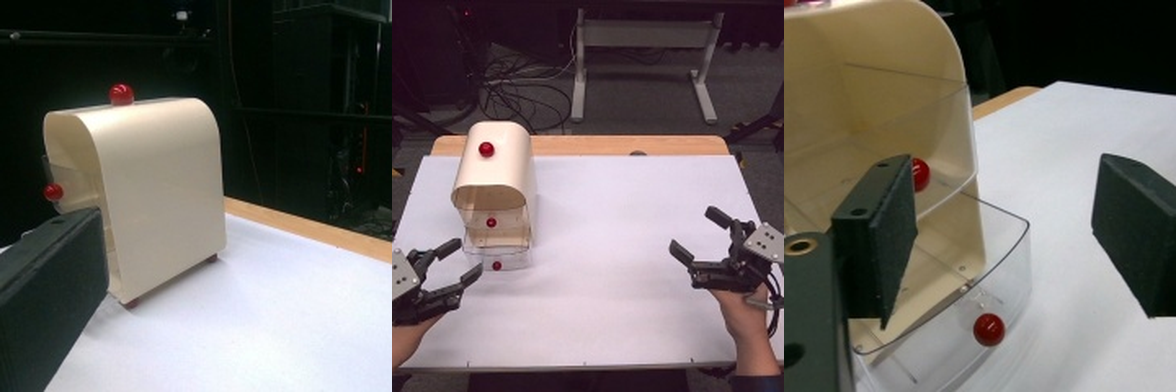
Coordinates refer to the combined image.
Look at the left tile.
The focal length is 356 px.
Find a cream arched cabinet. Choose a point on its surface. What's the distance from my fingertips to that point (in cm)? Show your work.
Where the fingertips would meet: pixel (266, 216), depth ~ 11.2 cm
Cream arched cabinet: pixel (152, 188), depth ~ 37.2 cm
Ahead = object depth - fingertip depth = 37.2 - 11.2 = 26.0 cm
Right of the fingertips ~ -9.9 cm
Down from the fingertips ~ -1.4 cm
Total distance = sqrt(ahead**2 + right**2 + down**2) = sqrt(26.0**2 + (-9.9)**2 + (-1.4)**2) = 27.9 cm
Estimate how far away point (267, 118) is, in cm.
145.0
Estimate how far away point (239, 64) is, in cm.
158.9
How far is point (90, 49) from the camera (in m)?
1.24
